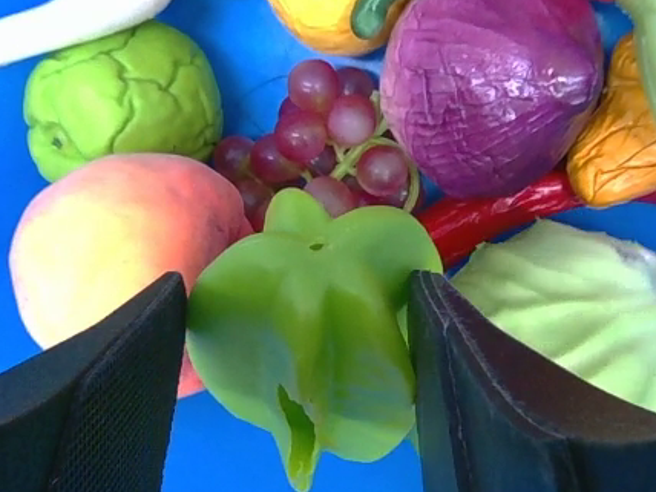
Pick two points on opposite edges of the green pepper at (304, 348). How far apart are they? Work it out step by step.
Physical size ≈ 5.9 cm
Edge pixels: (231, 413), (430, 239)
Size in the image = √((430 - 231)² + (413 - 239)²) = 264 px
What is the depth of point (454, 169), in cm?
19.8
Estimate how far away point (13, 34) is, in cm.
21.2
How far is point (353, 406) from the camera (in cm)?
13.8
